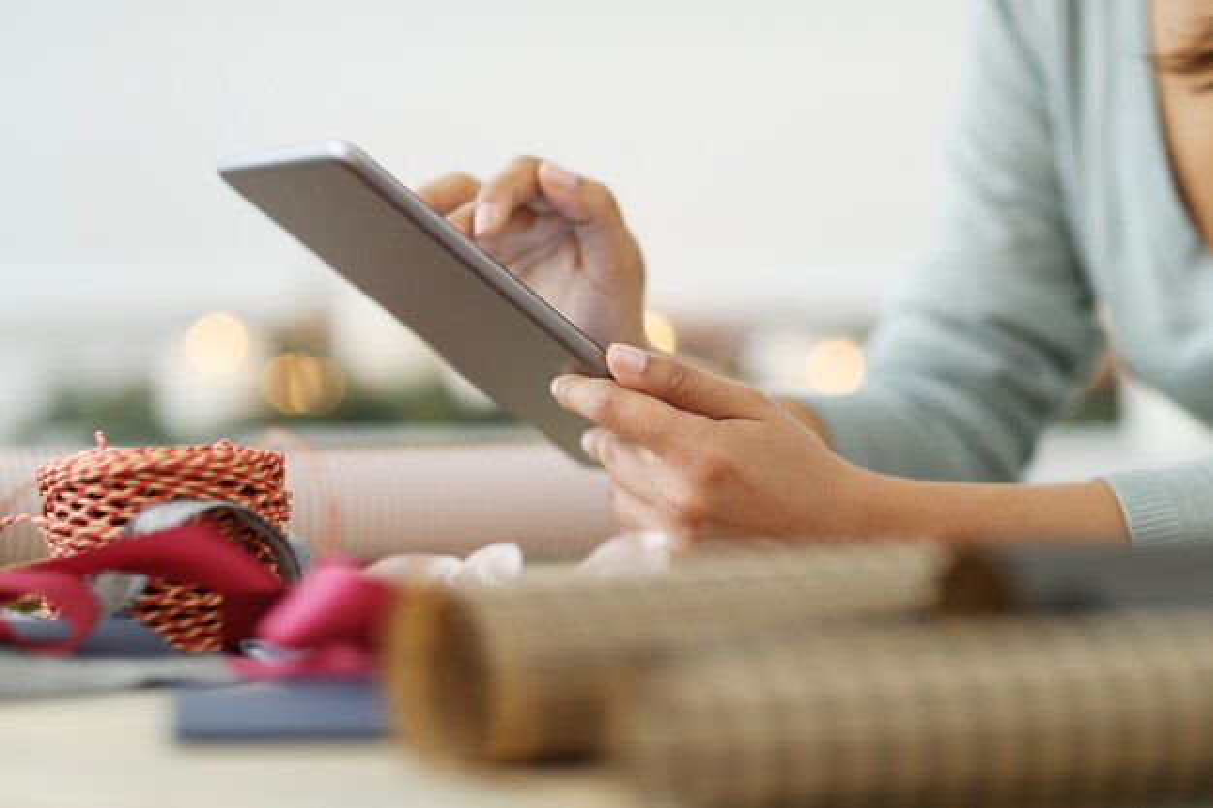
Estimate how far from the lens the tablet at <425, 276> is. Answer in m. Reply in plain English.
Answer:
The tablet at <425, 276> is at a depth of 1.27 metres.
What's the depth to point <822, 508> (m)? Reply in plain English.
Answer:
From where the picture was taken, point <822, 508> is about 1.29 metres away.
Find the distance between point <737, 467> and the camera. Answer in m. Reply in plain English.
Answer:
The depth of point <737, 467> is 1.27 metres.
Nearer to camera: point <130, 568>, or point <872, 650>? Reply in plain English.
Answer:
When point <130, 568> and point <872, 650> are compared by distance to the camera, the closer is point <872, 650>.
